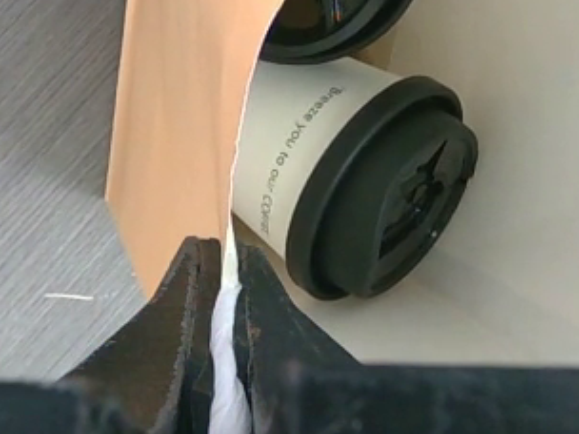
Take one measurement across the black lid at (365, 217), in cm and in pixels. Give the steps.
Physical size ≈ 8.4 cm
Opposite edges: (313, 296), (450, 92)
Size in pixels = √((450 - 313)² + (296 - 92)²) = 246 px
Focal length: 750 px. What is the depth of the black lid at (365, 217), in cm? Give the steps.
Depth = focal length × physical size / size in pixels = 750 × 8.4 / 246 = 25.6 cm
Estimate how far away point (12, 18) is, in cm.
34.4
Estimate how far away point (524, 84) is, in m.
0.262
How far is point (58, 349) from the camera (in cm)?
38.5
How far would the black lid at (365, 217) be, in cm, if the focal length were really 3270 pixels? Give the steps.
Depth = focal length × physical size / size in pixels = 3270 × 8.4 / 246 = 111.7 cm
